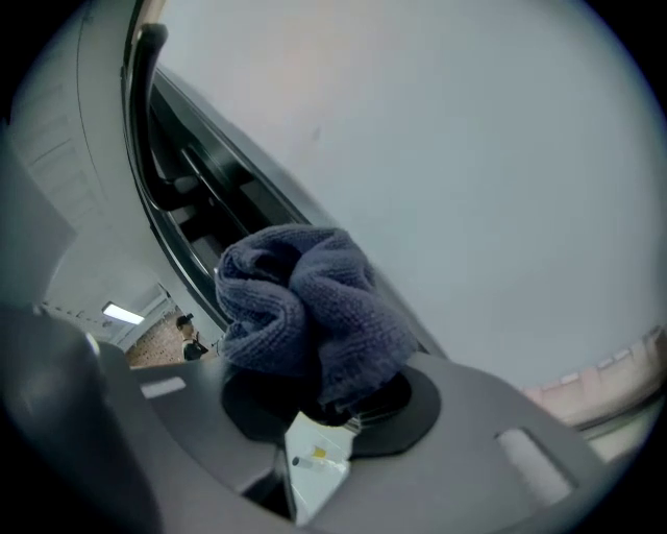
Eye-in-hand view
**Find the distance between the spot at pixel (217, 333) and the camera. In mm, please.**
1918 millimeters

